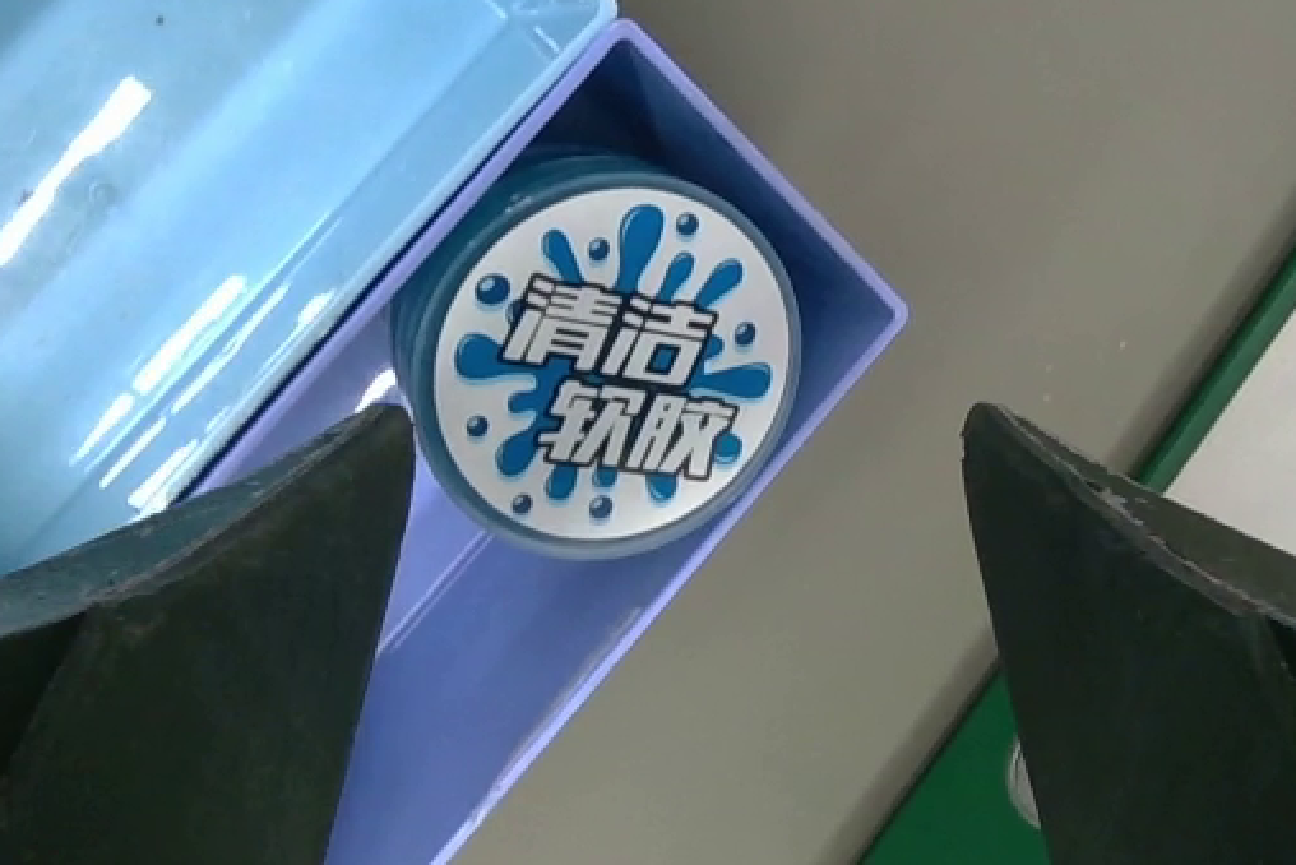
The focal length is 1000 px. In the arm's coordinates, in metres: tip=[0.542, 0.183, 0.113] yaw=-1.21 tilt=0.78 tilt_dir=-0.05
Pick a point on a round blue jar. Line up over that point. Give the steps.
Round blue jar: at (611, 366)
Spot straight below the gripper: (652, 400)
Error right in the image ~ -0.007 m
Error up in the image ~ 0.006 m
Image right, in the arm's axes = (cos(yaw), sin(yaw)) = (cos(-1.21), sin(-1.21)) = (0.353, -0.936)
Image up, in the arm's axes = (-sin(yaw), cos(yaw)) = (0.936, 0.353)
Move = error right * image right + error up * image up = -0.007 * (0.353, -0.936) + 0.006 * (0.936, 0.353) = (0.003, 0.009) m
Target = tip + move = (0.542, 0.183) + (0.003, 0.009) = (0.545, 0.192) m
Length of the move = sqrt(0.003**2 + 0.009**2) = 0.009 m
Lined up already (within 0.02 m)? 0.009 < 0.02, so yes
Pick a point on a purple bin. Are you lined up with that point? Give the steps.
Purple bin: at (559, 692)
Spot straight below the gripper: (652, 400)
Error right in the image ~ -0.016 m
Error up in the image ~ -0.050 m
Image right, in the arm's axes = (cos(yaw), sin(yaw)) = (cos(-1.21), sin(-1.21)) = (0.353, -0.936)
Image up, in the arm's axes = (-sin(yaw), cos(yaw)) = (0.936, 0.353)
Move = error right * image right + error up * image up = -0.016 * (0.353, -0.936) + (-0.050) * (0.936, 0.353) = (-0.052, -0.003) m
Target = tip + move = (0.542, 0.183) + (-0.052, -0.003) = (0.490, 0.180) m
Length of the move = sqrt((-0.052)**2 + (-0.003)**2) = 0.052 m
Lined up (within 0.02 m)? 0.052 >= 0.02, so no
